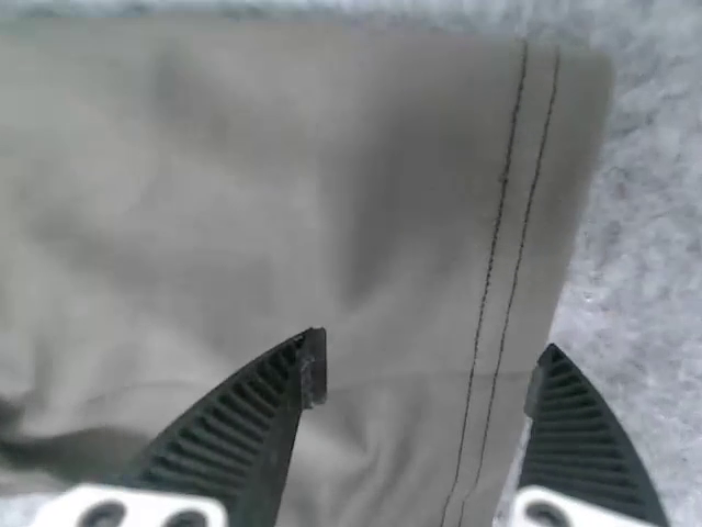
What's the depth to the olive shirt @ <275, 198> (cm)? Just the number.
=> 13.2
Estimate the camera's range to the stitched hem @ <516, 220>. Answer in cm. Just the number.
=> 13.2
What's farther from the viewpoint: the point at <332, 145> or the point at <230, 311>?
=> point at <230, 311>
